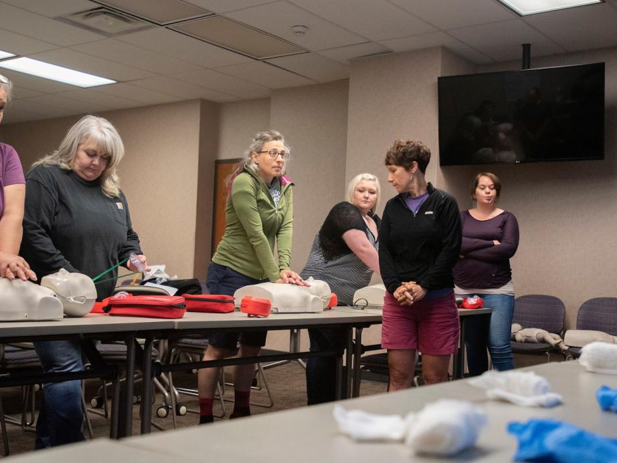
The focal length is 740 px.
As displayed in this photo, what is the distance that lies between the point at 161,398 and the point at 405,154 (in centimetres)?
276

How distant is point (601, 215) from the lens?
599 centimetres

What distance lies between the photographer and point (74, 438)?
242cm

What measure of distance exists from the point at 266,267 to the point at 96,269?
91 centimetres

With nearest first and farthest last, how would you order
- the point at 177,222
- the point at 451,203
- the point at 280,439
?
the point at 280,439
the point at 451,203
the point at 177,222

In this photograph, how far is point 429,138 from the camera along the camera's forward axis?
616 cm

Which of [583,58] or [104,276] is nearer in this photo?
[104,276]

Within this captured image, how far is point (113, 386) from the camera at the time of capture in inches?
96.8

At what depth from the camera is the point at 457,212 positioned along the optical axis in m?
3.14

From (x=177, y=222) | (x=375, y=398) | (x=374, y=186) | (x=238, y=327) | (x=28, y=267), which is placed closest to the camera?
(x=375, y=398)

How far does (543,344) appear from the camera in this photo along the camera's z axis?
547 centimetres

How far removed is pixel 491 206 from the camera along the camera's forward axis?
4891 mm

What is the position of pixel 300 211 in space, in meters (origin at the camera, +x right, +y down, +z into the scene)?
(-0.09, -0.20, 7.50)

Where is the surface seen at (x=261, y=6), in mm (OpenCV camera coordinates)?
(-334, -1587, 5280)

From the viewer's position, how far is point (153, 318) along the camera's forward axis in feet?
7.98

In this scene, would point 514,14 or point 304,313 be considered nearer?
point 304,313

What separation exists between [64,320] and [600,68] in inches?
184

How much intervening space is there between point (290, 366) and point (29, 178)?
14.9 feet

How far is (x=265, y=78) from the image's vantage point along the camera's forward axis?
7.32m

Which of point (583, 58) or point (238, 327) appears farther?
point (583, 58)

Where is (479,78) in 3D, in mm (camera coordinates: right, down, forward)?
(1341, -1207, 5963)

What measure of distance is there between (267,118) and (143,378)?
588 cm

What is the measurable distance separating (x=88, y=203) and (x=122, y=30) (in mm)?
3600
